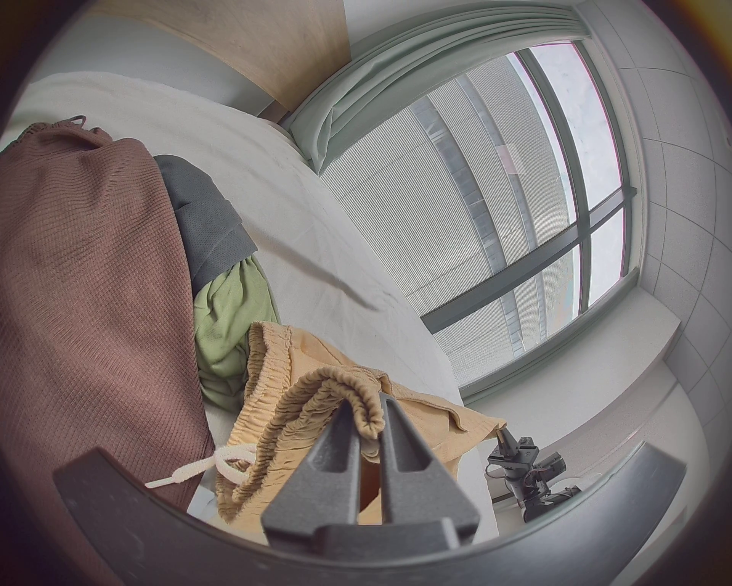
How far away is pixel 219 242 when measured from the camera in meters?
0.15

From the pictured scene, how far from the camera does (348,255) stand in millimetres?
609

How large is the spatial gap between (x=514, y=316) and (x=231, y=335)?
184.5 cm

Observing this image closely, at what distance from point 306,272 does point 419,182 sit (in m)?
0.95

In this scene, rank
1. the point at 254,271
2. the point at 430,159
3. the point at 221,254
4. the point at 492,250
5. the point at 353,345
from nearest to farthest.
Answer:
the point at 221,254 → the point at 254,271 → the point at 353,345 → the point at 430,159 → the point at 492,250

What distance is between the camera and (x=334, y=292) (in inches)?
15.48

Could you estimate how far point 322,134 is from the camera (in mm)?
717

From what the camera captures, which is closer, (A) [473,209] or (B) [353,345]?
(B) [353,345]

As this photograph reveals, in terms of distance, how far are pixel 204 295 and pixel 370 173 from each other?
104.8 cm

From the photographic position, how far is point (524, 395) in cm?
145.1

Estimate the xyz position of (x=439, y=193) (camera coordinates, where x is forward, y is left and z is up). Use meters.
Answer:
(1.004, -0.420, 0.570)

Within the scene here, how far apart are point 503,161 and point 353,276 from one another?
1.21 m

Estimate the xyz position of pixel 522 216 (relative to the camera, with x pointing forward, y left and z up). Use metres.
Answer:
(1.074, -1.071, 0.528)

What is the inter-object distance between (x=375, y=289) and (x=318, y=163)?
66.7cm

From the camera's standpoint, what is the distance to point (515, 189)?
3.229 feet

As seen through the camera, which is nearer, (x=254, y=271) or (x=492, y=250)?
(x=254, y=271)

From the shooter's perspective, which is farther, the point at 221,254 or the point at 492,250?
the point at 492,250

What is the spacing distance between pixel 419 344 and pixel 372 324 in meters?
0.47

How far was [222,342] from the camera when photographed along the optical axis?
0.426ft

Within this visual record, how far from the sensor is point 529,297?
129.9 cm

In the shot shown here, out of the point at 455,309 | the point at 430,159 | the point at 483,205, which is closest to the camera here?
the point at 430,159

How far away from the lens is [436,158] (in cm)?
90.6

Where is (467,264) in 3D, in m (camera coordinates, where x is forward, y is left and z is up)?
(1.252, -0.699, 0.198)
